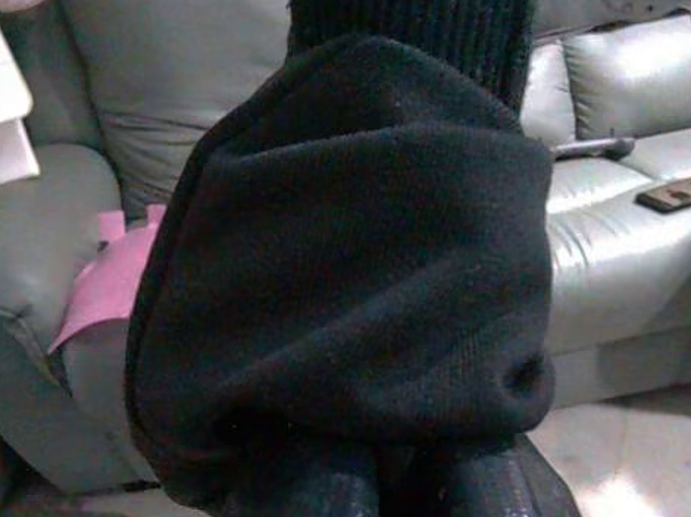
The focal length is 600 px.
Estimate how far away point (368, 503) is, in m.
0.058
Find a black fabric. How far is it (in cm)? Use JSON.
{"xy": [347, 282], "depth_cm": 6.8}
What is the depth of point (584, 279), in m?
0.934
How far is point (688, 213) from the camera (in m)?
0.961
